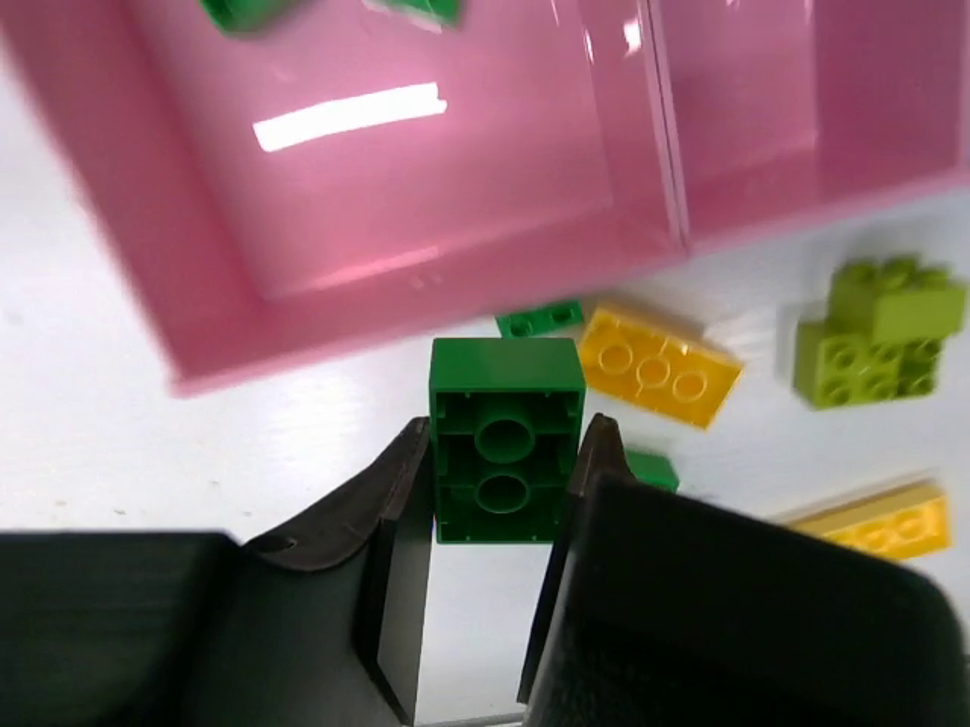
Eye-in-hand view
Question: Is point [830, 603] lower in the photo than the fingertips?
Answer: yes

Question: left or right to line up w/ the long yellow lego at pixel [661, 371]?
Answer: right

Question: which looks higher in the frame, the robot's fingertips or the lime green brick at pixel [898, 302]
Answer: the lime green brick at pixel [898, 302]

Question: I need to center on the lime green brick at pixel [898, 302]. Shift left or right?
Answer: right

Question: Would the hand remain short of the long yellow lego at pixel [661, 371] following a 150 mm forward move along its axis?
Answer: no

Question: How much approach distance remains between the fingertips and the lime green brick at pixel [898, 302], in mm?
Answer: 69 mm

